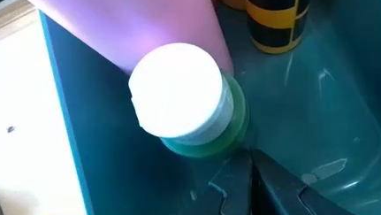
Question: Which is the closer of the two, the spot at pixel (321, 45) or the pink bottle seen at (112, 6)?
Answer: The pink bottle seen at (112, 6) is nearer.

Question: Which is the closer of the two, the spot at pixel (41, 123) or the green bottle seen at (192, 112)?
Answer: The green bottle seen at (192, 112) is nearer.

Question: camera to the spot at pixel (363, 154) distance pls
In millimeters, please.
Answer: About 148 millimeters from the camera.

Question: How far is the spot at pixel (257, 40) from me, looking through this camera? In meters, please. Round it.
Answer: 0.17 meters from the camera.

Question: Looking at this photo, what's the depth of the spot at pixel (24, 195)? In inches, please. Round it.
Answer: The depth is 8 inches.

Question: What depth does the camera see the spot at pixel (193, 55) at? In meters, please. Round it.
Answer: Estimated at 0.08 meters.

